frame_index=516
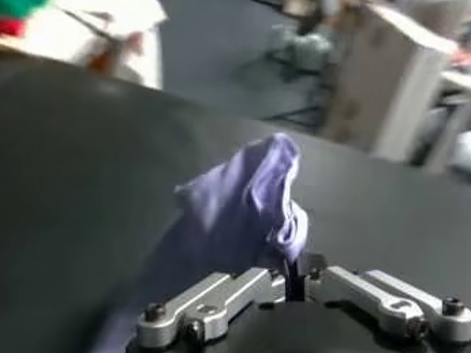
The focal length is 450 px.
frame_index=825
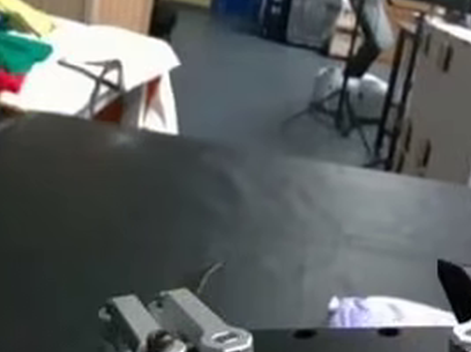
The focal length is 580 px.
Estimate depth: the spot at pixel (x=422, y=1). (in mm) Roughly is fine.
It's roughly 2115 mm from the lens.

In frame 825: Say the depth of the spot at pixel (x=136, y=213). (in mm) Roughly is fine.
Around 495 mm.

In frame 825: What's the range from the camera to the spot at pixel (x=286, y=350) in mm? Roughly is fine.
Estimated at 168 mm.

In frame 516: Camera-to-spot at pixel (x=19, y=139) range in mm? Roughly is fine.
Estimated at 455 mm.

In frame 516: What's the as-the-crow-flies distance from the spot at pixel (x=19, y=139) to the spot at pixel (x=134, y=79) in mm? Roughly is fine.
~787 mm

